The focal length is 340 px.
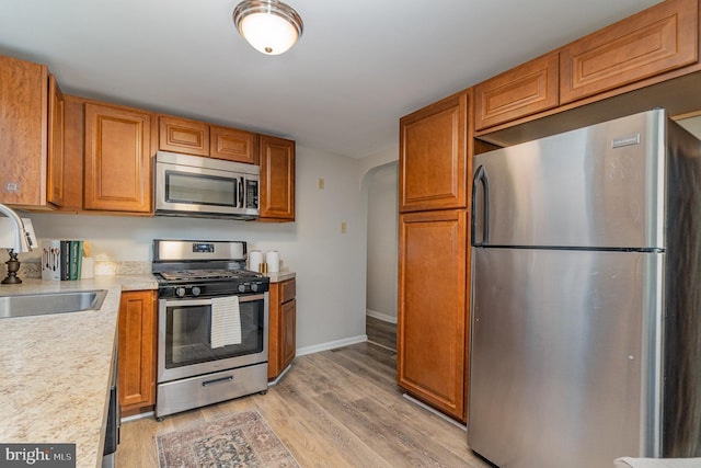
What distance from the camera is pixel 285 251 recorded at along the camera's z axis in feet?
11.6

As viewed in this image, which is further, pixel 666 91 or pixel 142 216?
pixel 142 216

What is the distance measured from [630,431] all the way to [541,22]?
69.3 inches

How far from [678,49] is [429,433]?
7.43 ft

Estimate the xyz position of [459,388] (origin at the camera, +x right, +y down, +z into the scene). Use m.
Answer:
(0.68, 0.96, 2.12)

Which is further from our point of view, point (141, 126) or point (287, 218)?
point (287, 218)

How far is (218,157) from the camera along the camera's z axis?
2.77m

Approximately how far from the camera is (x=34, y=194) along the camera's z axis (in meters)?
1.86

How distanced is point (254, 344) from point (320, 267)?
1.29 meters

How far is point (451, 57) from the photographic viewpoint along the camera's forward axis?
1877 mm

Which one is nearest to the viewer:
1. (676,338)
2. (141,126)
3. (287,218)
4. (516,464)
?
(676,338)

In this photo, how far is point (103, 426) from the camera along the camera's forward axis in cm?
58

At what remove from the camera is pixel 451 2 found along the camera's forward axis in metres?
1.45

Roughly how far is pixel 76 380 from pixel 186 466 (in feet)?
4.75

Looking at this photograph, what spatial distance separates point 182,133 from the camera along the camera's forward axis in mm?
2615

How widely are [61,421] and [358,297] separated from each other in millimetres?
3590

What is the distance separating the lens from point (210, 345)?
2.43 meters

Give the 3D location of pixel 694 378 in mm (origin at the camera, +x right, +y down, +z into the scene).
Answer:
(1457, 611, 1439)

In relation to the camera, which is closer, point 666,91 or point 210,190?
point 666,91

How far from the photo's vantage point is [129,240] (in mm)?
2725

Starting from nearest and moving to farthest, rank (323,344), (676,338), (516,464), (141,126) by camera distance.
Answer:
(676,338) → (516,464) → (141,126) → (323,344)

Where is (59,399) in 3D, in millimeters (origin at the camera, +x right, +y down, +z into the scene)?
(-549, 312, 643)

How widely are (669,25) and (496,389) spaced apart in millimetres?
1758
